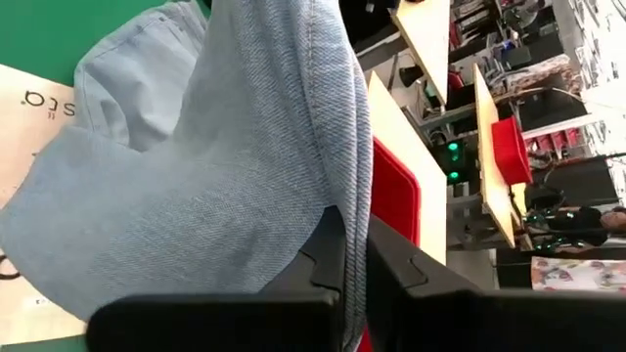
Distance of pixel (61, 42) from the lens?
(1) 19 inches (2) 32 inches
Answer: 1
What's the depth of pixel (281, 253) in this frame?
(1) 11 inches (2) 7 inches (3) 5 inches (4) 16 inches
Answer: 3
please estimate depth for pixel (555, 100)
(1) 132 inches (2) 471 inches (3) 249 inches
Answer: 1
Find the distance between pixel (499, 26) and the camera.
(1) 224 inches (2) 142 inches (3) 90 inches (4) 57 inches
Answer: 2
For the log: distance between pixel (475, 335) and pixel (555, 100)?
(1) 169 inches (2) 87 inches (3) 646 inches (4) 330 inches
Answer: 1
What's the depth of pixel (336, 75) in this frame?
(1) 2 inches (2) 3 inches (3) 6 inches (4) 4 inches
Answer: 4
